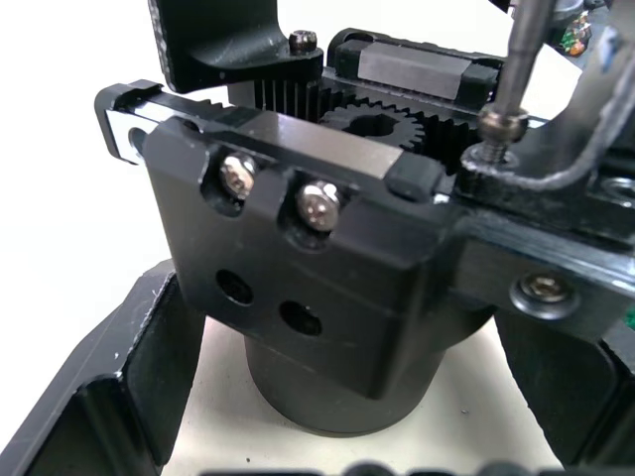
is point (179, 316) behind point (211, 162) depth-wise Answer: Yes
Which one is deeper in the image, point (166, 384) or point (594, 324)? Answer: Point (166, 384) sits farther back.
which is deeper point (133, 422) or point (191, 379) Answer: point (191, 379)
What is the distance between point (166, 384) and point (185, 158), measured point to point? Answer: Straight line: 1.6 in.
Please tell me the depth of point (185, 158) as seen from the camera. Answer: The depth is 2.0 in.
